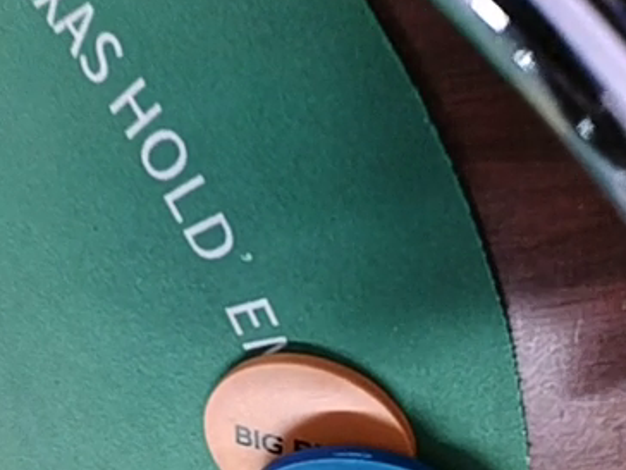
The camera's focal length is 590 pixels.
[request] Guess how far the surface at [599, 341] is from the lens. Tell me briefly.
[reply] The camera is 10.1cm from the surface at [599, 341].
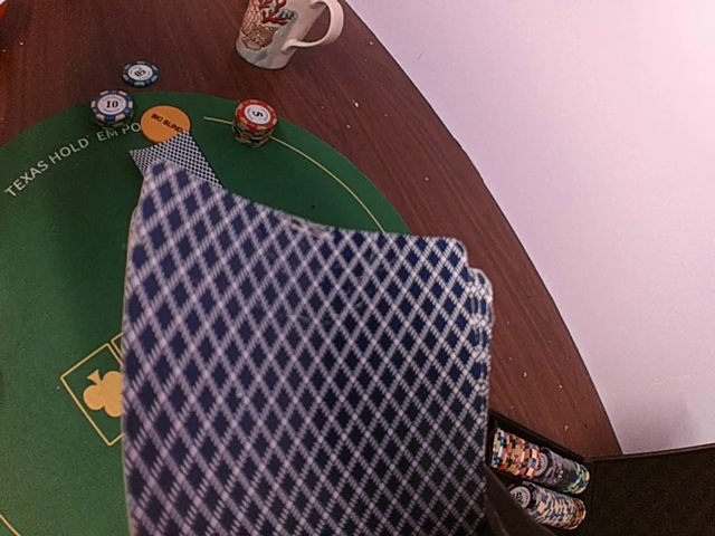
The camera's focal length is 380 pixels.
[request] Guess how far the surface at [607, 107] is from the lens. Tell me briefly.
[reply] The camera is 40.8cm from the surface at [607, 107].
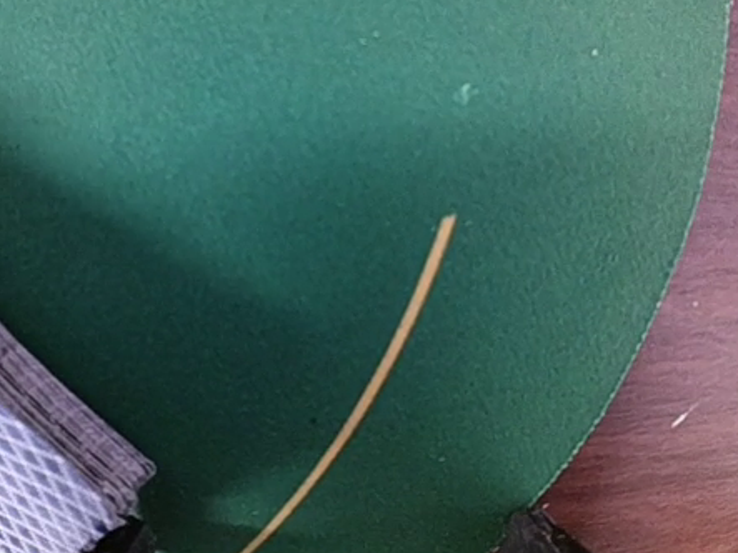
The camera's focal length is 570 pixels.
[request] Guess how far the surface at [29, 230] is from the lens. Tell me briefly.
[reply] The camera is 7.7cm from the surface at [29, 230].
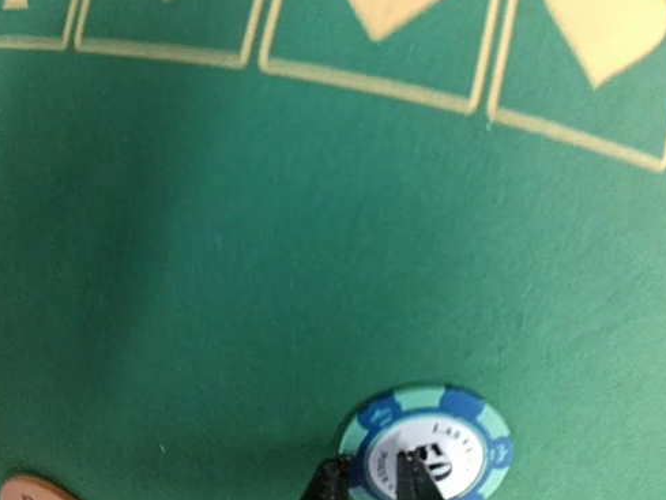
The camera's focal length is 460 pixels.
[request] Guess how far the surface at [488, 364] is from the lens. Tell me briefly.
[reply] The camera is 9.2cm from the surface at [488, 364].
